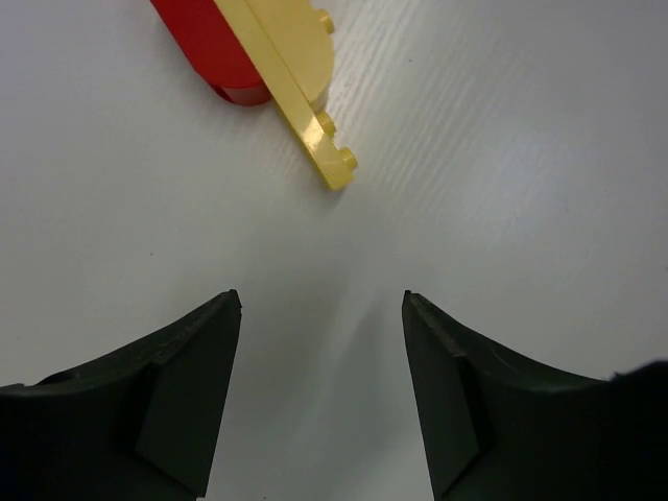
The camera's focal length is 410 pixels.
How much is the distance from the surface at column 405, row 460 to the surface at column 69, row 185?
Around 8.0 in.
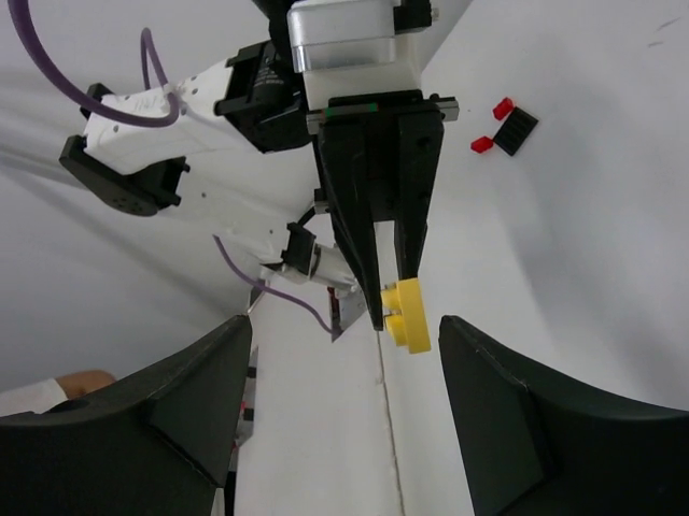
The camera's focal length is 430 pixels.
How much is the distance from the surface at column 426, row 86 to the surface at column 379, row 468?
Around 23.6 in.
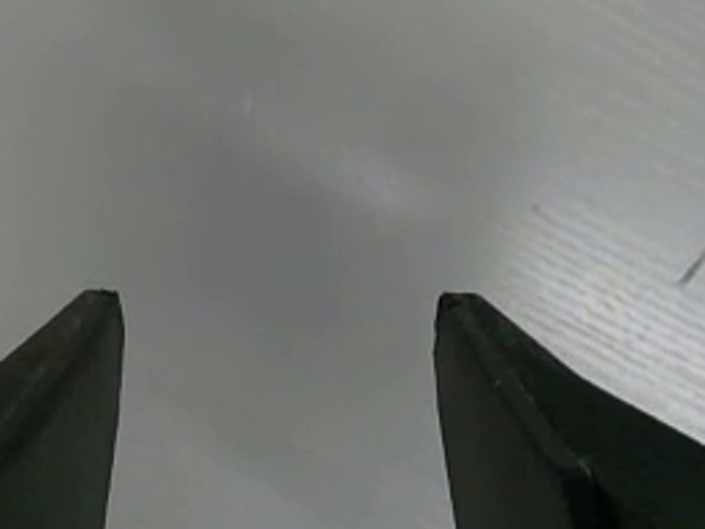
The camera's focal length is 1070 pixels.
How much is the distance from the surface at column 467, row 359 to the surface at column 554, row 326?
Around 7.2 in.
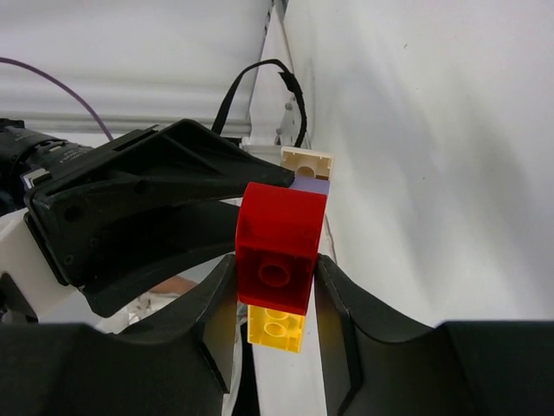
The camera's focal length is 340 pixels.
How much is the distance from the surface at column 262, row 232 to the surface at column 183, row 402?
Around 3.0 in.
